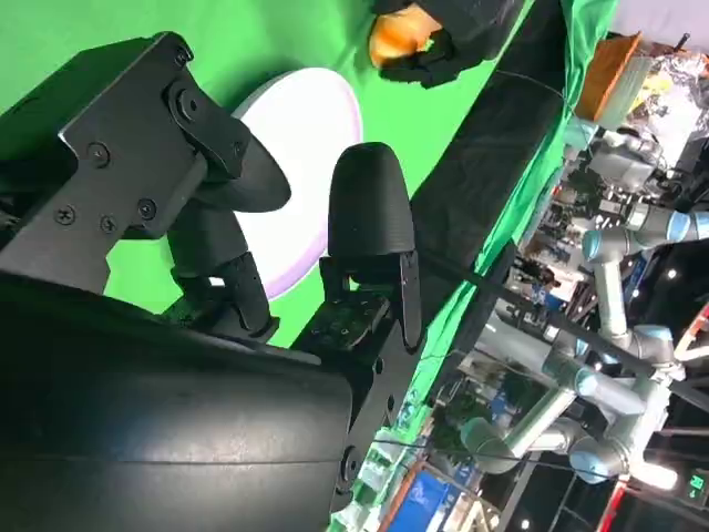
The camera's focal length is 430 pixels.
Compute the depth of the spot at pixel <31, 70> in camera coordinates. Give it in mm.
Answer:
175 millimeters.
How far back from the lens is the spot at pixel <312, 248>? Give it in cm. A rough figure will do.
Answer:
Close to 40 centimeters.
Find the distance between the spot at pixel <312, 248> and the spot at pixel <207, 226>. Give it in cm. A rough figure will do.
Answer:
That's roughly 27 centimeters.
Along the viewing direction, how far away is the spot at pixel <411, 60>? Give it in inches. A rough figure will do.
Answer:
14 inches, roughly.
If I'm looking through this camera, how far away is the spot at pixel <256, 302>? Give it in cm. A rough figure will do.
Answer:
It's about 14 centimeters away.
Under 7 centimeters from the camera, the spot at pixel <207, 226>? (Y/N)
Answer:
N
